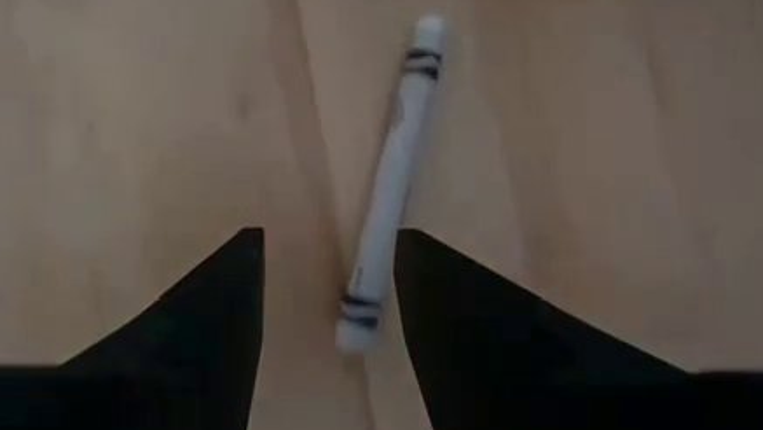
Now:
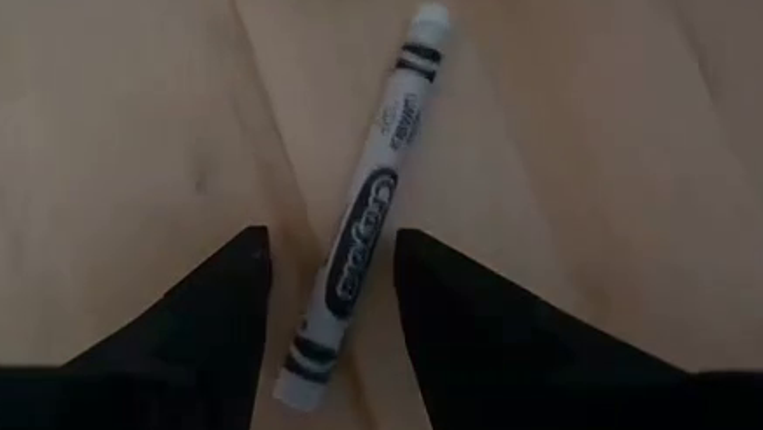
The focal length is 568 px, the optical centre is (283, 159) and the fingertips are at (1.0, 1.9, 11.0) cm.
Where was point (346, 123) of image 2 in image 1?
[370, 102]
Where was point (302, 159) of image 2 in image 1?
[332, 128]
